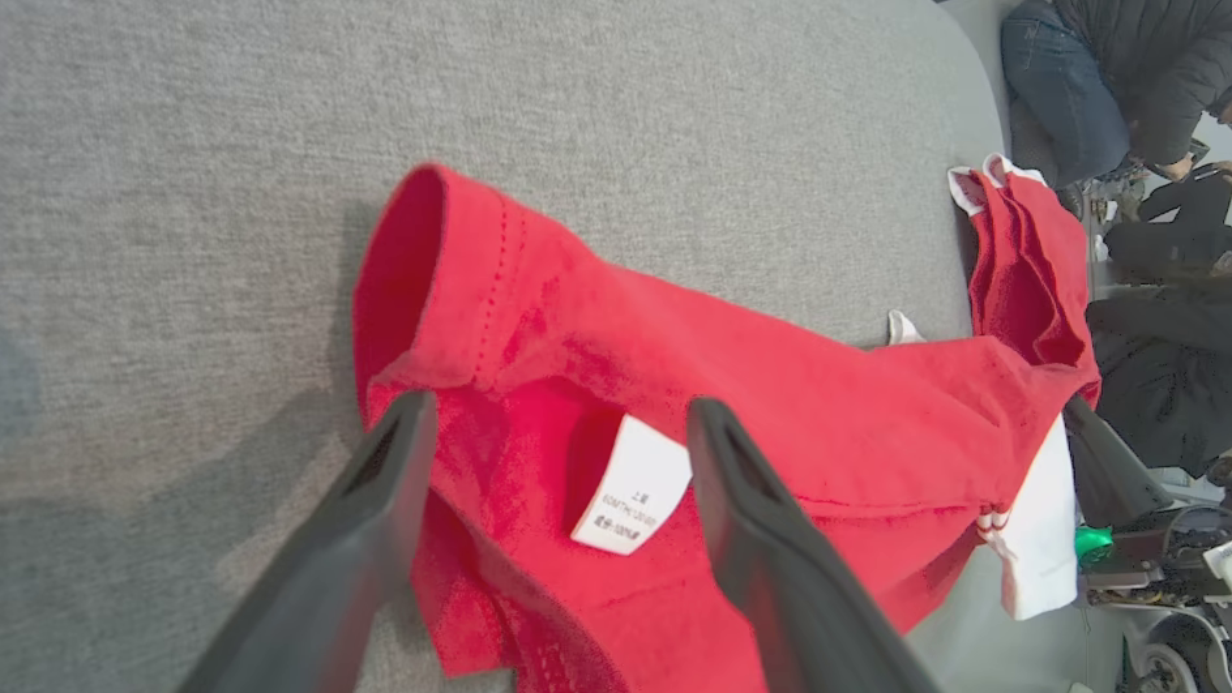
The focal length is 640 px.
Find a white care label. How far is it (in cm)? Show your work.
Location: (647, 475)
Opposite edges: (612, 550), (662, 434)
Size in the image = √((662 - 612)² + (550 - 434)²) = 126 px
Real size ≈ 2.9 cm
Depth = focal length × real size / size in the image = 640 × 2.9 / 126 = 14.7 cm
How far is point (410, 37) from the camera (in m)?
0.137
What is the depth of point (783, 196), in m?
0.238
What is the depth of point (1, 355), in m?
0.091
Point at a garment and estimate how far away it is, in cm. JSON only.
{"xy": [1181, 28], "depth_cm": 133.0}
